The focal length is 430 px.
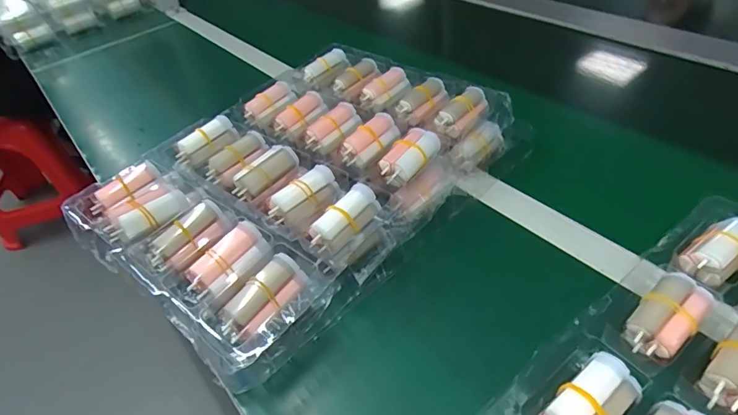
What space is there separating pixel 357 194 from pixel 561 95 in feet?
6.467

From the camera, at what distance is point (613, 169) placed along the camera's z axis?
2053 mm

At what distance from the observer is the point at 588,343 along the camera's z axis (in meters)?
0.308

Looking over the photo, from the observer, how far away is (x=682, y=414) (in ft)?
0.861

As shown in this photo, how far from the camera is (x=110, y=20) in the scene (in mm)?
692

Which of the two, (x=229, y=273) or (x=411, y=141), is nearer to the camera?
(x=229, y=273)

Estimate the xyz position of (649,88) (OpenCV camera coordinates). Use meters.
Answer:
(1.227, -0.522, 1.894)

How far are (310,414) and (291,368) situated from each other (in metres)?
0.038

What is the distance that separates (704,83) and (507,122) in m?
1.683

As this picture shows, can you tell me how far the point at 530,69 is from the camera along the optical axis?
196.6 centimetres

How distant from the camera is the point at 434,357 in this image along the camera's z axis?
39.1 cm

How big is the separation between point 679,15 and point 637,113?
0.570 meters

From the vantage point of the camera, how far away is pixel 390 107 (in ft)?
1.645

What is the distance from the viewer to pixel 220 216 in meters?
0.382

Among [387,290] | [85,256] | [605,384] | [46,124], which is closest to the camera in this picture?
[605,384]

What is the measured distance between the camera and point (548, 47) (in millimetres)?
1913

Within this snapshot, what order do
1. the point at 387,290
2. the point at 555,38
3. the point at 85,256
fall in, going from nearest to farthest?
the point at 387,290
the point at 85,256
the point at 555,38

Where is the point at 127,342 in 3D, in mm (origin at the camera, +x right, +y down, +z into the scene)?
(-887, 496, 1586)

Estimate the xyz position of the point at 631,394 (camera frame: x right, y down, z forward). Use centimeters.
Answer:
(17.1, 12.2, 28.1)

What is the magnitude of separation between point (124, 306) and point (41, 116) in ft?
2.887

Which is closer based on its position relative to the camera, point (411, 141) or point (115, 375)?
point (411, 141)

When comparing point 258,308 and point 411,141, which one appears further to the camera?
point 411,141

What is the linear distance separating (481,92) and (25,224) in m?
1.237
